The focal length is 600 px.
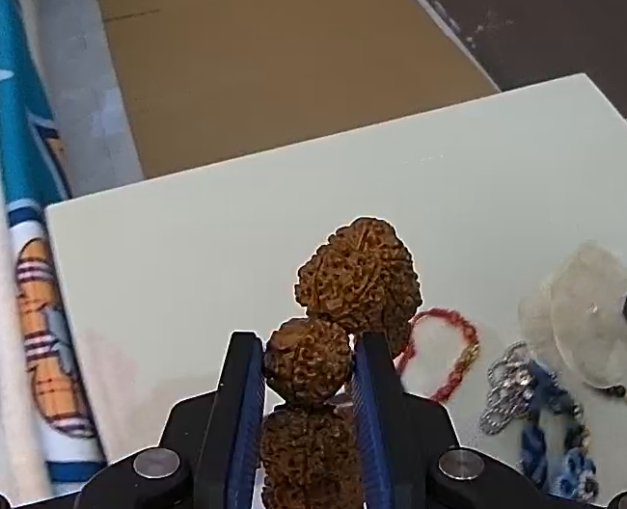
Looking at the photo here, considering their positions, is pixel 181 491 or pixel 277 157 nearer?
pixel 181 491

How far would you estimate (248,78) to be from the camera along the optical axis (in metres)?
1.044

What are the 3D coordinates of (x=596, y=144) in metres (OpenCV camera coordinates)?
(0.222, -0.082, 0.423)

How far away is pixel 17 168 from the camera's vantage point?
0.358 m

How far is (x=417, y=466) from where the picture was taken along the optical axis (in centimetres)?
8.5

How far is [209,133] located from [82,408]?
743 mm

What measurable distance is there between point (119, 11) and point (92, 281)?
0.978 meters

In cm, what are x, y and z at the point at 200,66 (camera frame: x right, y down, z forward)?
(-20.9, -34.3, 104.4)

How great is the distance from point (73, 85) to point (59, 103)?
0.169 ft

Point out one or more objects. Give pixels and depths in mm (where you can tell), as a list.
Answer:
- brown rough-bead bracelet [356, 280]
- white table [204, 260]: 333 mm
- blue bracelet [552, 443]
- silver chain [504, 389]
- red cord bracelet [441, 354]

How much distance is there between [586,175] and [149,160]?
705 mm

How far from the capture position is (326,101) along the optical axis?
1.038m

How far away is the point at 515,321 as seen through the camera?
13.33 inches

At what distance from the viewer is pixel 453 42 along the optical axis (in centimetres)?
116.9

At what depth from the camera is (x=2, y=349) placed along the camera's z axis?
283mm

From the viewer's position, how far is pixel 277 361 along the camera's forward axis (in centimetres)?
12.2

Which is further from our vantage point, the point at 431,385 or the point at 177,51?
the point at 177,51

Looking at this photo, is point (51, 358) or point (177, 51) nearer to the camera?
point (51, 358)
